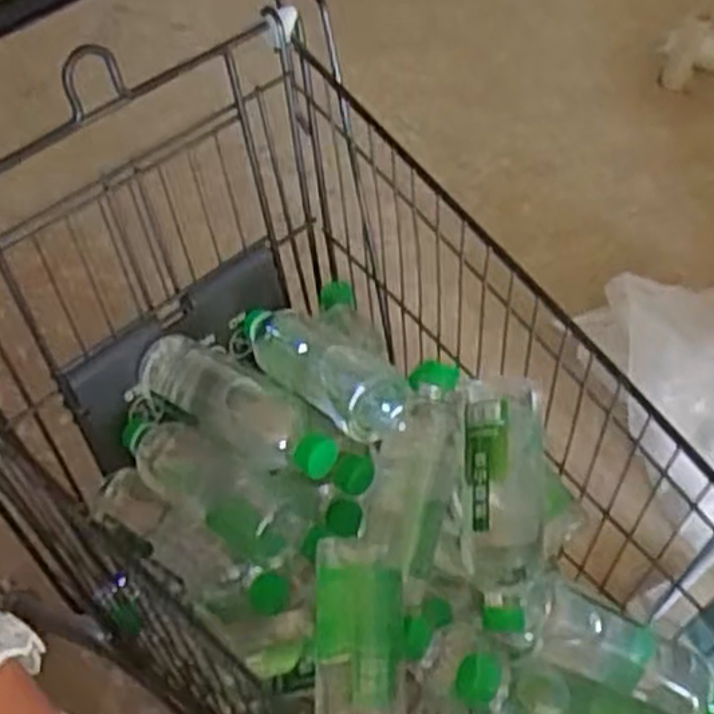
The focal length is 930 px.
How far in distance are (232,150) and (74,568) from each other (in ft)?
1.286

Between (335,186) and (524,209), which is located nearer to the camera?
(335,186)

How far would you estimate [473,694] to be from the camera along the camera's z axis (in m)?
0.654

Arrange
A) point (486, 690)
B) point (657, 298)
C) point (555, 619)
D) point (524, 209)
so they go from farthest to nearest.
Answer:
point (524, 209) > point (657, 298) > point (555, 619) > point (486, 690)

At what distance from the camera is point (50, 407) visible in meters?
0.766

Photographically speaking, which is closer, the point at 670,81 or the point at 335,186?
the point at 335,186

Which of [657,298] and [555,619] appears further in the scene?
[657,298]

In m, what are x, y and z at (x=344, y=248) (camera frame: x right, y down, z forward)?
(-0.012, -0.107, 0.918)

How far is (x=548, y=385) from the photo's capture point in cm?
76.8

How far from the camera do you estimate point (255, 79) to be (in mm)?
803

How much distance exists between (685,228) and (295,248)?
1207mm

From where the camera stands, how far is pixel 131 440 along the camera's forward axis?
81.8 cm

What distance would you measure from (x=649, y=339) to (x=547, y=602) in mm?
958

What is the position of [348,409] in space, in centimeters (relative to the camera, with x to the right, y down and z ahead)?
(-0.7, 4.3, 75.5)

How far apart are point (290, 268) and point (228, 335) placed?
0.088 meters

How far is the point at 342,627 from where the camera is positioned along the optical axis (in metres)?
0.712

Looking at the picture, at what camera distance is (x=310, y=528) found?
77.0cm

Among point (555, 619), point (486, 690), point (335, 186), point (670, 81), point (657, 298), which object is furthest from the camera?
point (670, 81)

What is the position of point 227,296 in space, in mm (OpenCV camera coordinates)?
(-120, -55, 854)

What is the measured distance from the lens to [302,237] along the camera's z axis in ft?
2.952

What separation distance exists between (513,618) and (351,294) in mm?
368

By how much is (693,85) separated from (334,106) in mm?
1447

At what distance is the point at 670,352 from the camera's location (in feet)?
5.168
